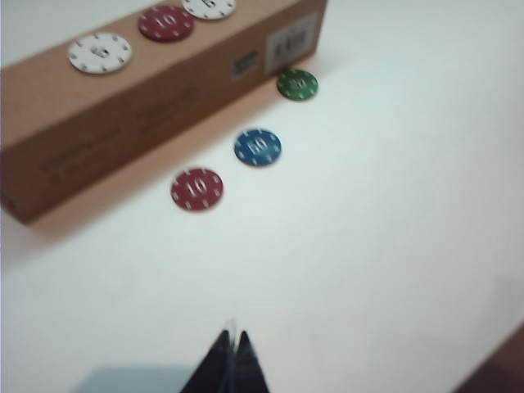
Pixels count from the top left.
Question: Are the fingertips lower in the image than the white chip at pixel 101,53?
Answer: yes

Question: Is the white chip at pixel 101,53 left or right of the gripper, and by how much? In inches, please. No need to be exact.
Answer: left by 4

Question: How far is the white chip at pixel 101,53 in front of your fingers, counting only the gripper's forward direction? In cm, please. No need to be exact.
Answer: 19

